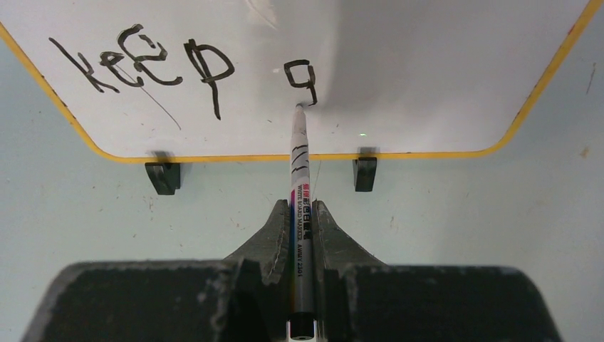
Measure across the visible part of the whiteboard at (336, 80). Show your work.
Real size ≈ 28.1 cm
Opposite edges: (38, 80), (548, 80)
Size in pixels = 548 - 38 = 510 px
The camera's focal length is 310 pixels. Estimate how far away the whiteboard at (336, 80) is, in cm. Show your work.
Depth = focal length × real size / size in pixels = 310 × 28.1 / 510 = 17.1 cm
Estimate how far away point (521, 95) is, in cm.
16.8
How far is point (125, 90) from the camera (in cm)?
17.6
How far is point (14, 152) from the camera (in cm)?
25.3
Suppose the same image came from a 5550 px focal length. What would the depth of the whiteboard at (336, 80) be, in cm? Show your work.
Depth = focal length × real size / size in pixels = 5550 × 28.1 / 510 = 305.8 cm
